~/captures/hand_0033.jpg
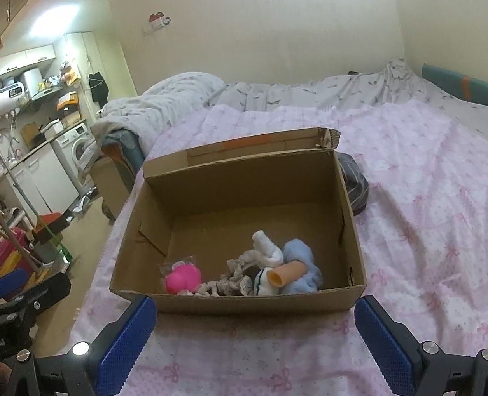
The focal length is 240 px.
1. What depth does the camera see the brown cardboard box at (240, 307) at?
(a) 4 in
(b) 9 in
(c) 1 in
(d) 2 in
b
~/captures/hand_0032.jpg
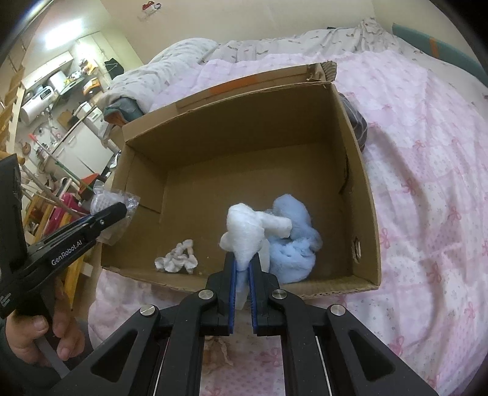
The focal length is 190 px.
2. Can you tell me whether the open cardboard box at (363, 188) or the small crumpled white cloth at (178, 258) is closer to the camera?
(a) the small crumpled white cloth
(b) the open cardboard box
b
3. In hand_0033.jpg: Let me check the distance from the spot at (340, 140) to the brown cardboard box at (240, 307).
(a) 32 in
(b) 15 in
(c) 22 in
c
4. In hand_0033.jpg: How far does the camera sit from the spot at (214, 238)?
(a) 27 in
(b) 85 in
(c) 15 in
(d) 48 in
c
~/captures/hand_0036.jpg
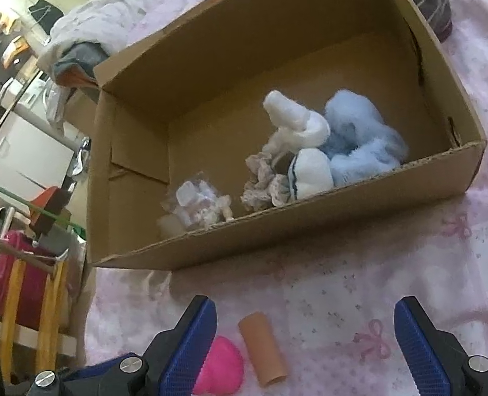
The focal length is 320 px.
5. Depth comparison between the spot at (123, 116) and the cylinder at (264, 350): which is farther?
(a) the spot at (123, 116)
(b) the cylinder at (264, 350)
a
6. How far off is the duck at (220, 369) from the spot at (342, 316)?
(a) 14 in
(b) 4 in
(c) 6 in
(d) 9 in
b
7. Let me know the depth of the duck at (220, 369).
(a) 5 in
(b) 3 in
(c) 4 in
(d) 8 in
d
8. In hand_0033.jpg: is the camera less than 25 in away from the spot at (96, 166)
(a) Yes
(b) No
b
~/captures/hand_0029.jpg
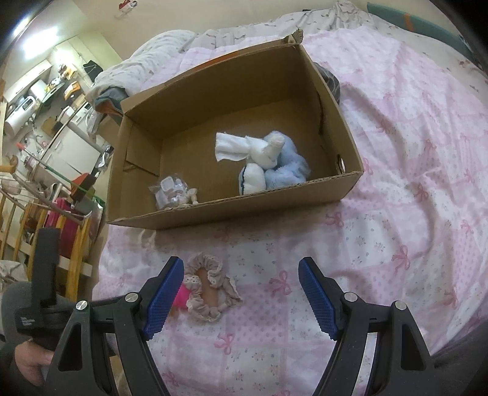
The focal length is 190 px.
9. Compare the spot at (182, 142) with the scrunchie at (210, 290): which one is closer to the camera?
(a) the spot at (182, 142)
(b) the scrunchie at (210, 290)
b
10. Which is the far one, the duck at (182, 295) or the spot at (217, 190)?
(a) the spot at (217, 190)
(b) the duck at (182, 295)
a
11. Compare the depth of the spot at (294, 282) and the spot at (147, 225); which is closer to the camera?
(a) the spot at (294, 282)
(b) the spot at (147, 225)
a
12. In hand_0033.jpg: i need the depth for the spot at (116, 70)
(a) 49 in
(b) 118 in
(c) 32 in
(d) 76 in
b
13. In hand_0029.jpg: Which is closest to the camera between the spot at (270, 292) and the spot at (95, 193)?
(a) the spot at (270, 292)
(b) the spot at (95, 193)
a
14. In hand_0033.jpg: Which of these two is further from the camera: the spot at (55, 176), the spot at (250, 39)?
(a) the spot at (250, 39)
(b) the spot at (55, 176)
b
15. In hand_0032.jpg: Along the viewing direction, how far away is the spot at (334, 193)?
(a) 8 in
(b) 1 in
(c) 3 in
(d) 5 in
a
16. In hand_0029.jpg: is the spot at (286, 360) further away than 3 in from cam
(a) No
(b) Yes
b
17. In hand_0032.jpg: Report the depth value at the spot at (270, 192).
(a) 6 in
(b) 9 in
b
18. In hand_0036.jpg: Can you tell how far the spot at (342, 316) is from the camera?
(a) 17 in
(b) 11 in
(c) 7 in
c
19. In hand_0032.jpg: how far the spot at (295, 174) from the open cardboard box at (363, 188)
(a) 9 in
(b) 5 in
b
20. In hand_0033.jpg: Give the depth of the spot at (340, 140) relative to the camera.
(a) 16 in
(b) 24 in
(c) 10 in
b
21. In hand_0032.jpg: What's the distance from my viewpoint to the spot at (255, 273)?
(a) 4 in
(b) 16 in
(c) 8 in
a
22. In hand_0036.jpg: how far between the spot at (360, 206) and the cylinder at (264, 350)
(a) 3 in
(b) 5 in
b
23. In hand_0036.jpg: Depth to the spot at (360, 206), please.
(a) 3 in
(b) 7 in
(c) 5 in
b
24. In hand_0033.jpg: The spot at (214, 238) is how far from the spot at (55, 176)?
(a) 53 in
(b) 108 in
b
